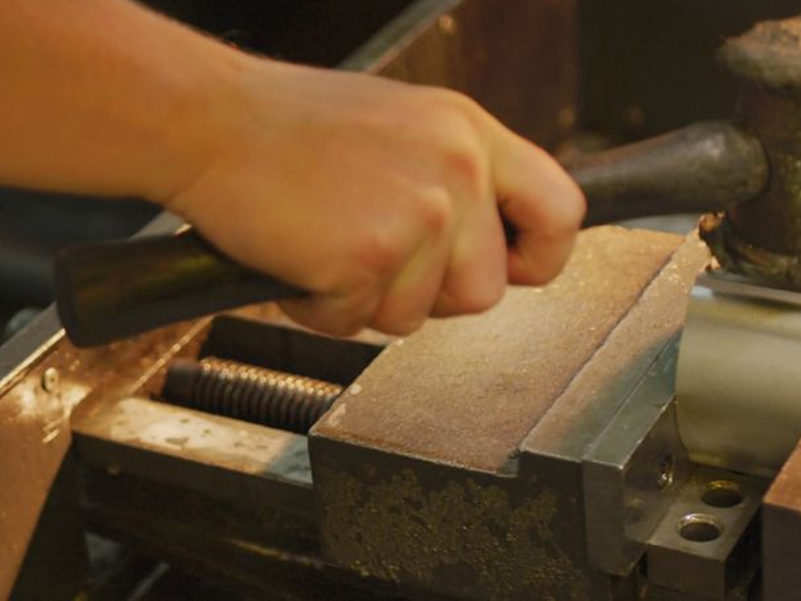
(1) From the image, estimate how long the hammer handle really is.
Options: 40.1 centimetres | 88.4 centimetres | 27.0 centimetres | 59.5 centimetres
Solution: 27.0 centimetres
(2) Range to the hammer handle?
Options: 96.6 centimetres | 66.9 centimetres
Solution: 96.6 centimetres
